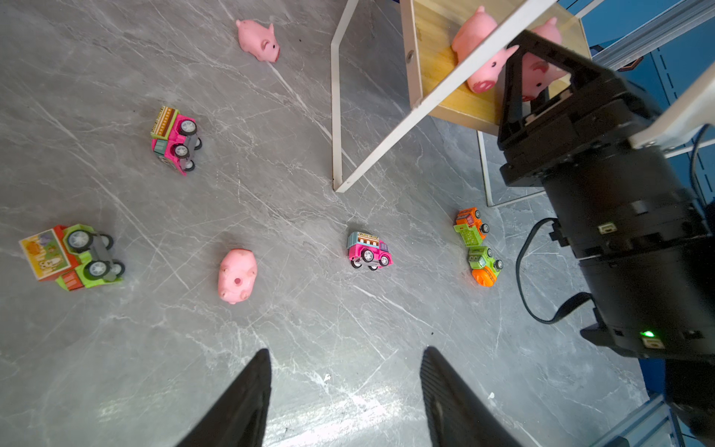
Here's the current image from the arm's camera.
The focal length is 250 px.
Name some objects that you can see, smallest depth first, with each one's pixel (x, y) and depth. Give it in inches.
- pink toy pig: [480, 25], 6.7 in
- orange green toy truck: [77, 256], 7.0 in
- wooden tray: [429, 27], 7.3 in
- pink toy pig: [537, 74], 7.4 in
- pink toy truck: [175, 141], 8.6 in
- pink toy pig: [238, 273], 8.6 in
- pink toy pig: [254, 38], 10.9 in
- pink toy truck: [363, 248], 10.9 in
- orange green toy truck: [486, 269], 14.1 in
- orange green toy truck: [473, 231], 14.2 in

